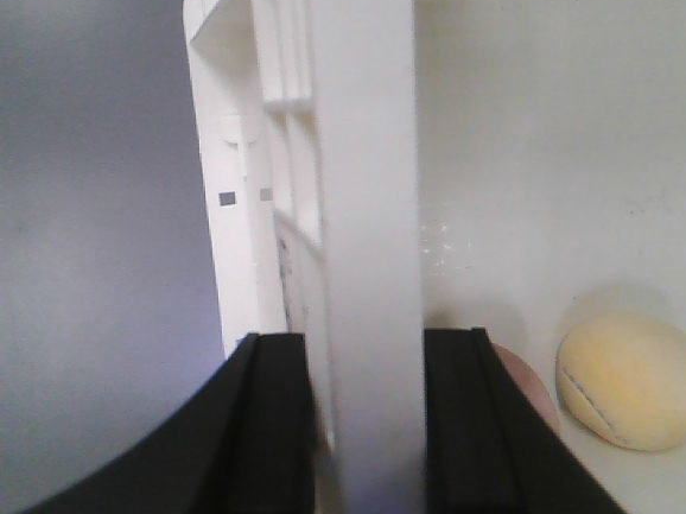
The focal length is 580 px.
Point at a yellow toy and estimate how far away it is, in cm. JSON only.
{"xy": [640, 379], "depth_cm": 30.4}
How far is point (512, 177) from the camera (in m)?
0.346
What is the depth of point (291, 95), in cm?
10.7
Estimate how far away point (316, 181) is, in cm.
7.6
